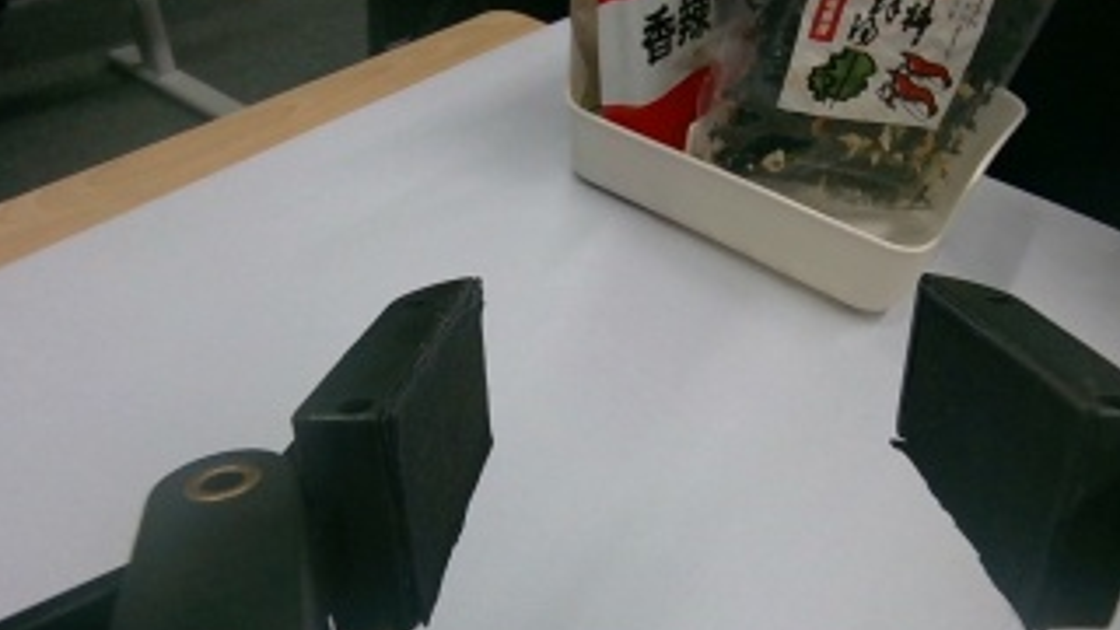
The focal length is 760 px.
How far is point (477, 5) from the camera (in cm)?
144.8
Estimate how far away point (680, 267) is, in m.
0.422
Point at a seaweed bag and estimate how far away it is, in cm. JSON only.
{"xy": [876, 50], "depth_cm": 38.4}
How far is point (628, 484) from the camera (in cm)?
31.4
